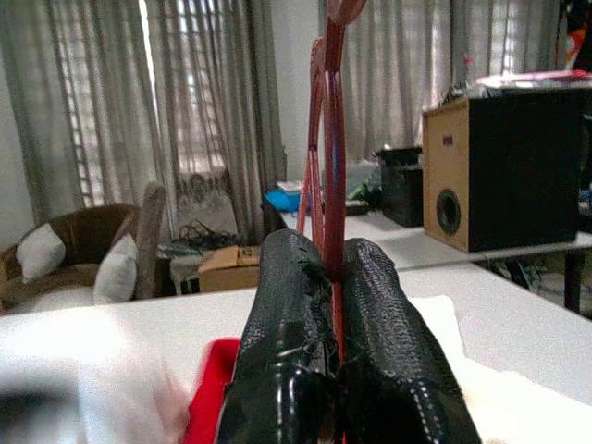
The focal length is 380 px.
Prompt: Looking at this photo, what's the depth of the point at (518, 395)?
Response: approx. 25.7 centimeters

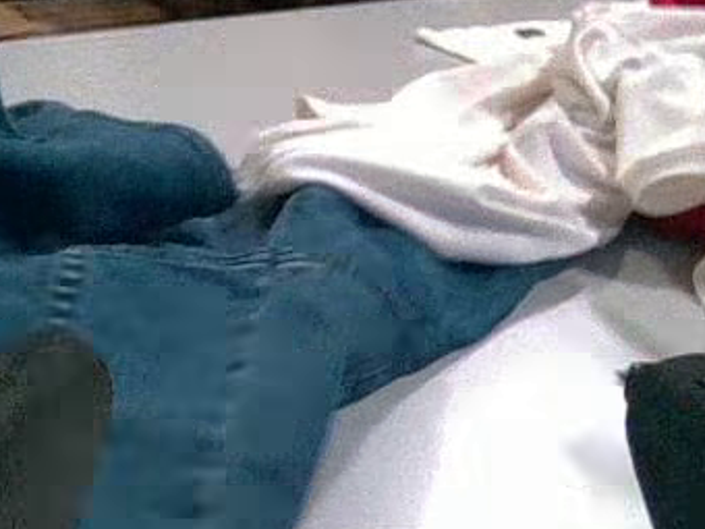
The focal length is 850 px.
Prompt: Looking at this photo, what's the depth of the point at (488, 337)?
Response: approx. 34.5 centimeters

